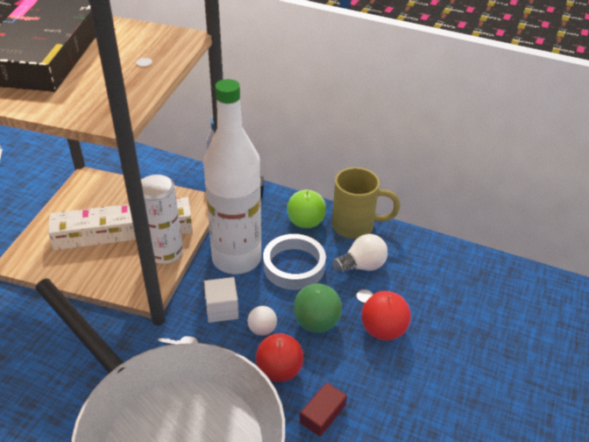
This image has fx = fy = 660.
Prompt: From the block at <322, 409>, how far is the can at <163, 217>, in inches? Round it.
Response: Estimated: 13in.

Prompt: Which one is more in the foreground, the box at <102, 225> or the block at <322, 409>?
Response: The block is in front.

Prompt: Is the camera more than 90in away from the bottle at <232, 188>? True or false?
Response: false

